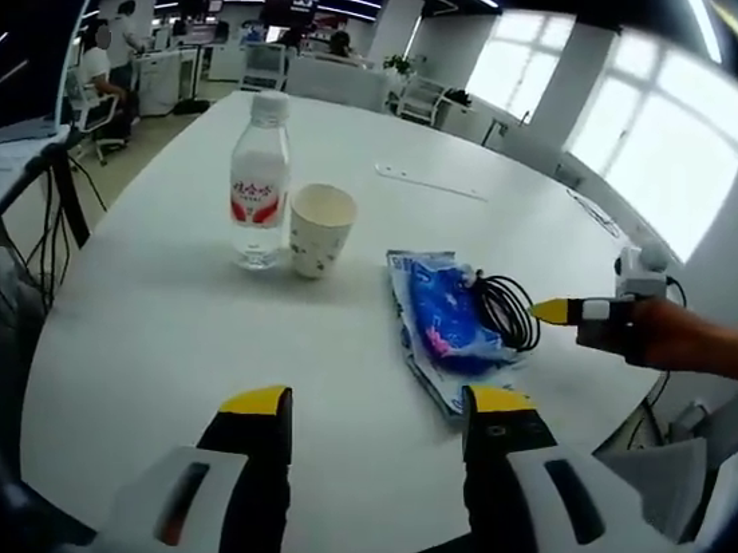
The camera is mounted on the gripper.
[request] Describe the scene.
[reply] A large white table in a bright office holds a clear bottle, a paper cup, some blue packaging and a coiled black cable. Yellow-tipped gripper fingers reach in from the bottom, and a hand with another yellow-tipped gripper is at the right. People and desks are visible in the background.
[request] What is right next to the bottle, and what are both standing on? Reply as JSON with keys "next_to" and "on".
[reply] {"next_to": "paper cup", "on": "white table"}
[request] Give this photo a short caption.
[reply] Grippers over a white office table
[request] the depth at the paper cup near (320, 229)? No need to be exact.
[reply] 24 cm
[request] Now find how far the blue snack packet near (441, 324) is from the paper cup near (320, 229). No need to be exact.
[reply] 15 cm
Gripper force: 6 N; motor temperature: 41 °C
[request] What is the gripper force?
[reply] The gripper force is 6 N.
